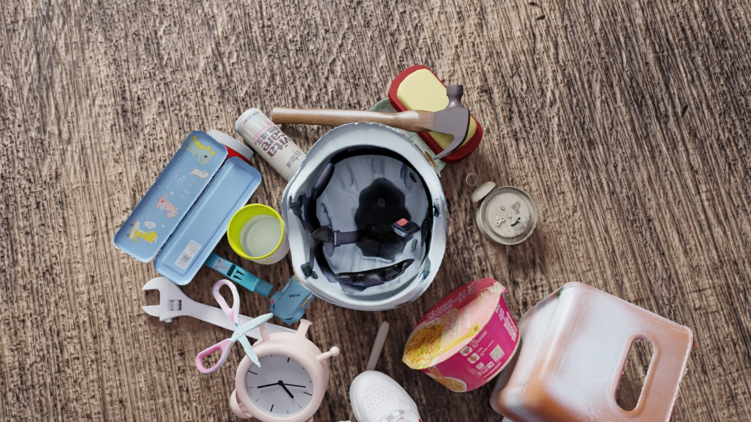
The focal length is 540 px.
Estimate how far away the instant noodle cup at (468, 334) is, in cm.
78.8
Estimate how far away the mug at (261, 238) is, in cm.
82.8
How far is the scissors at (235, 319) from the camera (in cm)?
79.7
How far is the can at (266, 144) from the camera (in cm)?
88.0
